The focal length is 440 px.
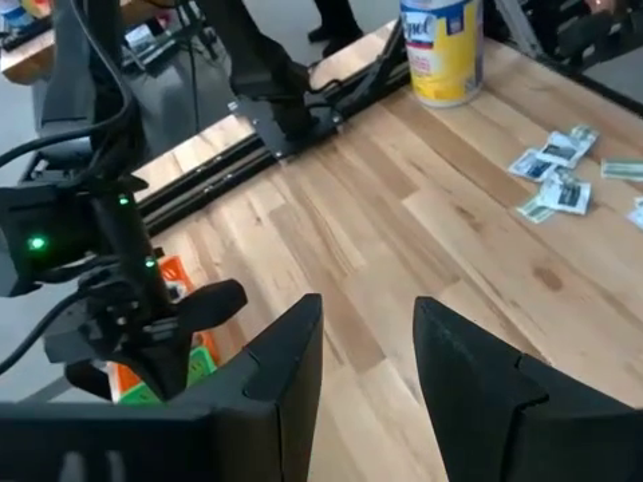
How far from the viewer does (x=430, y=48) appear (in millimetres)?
578

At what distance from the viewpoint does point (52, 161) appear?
1.169 feet

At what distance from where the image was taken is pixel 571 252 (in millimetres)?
474

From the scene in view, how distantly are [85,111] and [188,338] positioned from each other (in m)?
0.21

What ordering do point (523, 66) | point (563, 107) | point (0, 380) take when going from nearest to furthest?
1. point (563, 107)
2. point (523, 66)
3. point (0, 380)

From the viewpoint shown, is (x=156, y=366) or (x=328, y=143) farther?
(x=328, y=143)

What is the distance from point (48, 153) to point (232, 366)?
363 millimetres

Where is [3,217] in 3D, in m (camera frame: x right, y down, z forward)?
(-0.215, -0.016, 0.299)

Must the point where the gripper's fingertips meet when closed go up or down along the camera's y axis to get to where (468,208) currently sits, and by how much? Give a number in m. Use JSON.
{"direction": "up", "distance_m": 0.062}

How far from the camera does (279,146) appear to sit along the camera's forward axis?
27.29 inches

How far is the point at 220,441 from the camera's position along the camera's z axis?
0.04 meters

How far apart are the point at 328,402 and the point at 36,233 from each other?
1.034 feet

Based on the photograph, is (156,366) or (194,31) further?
(194,31)

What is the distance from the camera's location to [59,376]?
1.69m

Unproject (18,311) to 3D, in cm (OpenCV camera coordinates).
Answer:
(-135.9, 31.6, 197.7)

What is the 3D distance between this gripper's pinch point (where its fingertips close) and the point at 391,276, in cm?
42.6

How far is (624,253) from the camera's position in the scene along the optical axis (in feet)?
1.49

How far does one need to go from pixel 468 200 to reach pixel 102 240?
421 millimetres

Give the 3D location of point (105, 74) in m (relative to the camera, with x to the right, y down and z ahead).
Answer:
(-0.175, -0.135, 0.358)

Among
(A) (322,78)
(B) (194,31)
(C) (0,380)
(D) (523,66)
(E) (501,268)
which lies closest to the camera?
(E) (501,268)

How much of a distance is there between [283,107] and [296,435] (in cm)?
64.4

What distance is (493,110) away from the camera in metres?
0.63

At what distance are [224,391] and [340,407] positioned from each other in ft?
1.40

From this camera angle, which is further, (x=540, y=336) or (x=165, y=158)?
(x=165, y=158)

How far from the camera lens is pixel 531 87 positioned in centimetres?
63.1

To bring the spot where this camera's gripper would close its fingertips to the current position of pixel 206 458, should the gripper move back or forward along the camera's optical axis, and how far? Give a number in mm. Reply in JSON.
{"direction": "back", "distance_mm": 73}

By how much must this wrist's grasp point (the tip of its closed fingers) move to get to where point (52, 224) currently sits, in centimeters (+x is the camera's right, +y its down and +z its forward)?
(-21.0, -3.2, 21.3)
